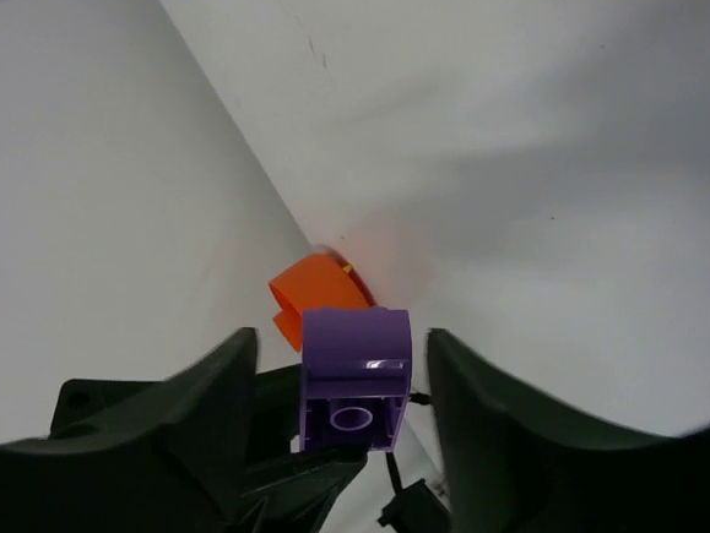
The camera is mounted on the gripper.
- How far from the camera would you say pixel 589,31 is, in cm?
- Roughly 19.0 cm.
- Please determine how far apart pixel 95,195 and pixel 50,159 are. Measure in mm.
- It comes to 75 mm.
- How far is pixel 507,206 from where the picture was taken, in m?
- I'd estimate 0.301 m.
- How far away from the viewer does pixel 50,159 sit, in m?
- Depth: 0.691 m.
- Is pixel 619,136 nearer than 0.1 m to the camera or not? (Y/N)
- N
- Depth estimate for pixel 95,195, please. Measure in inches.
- About 28.3 in.
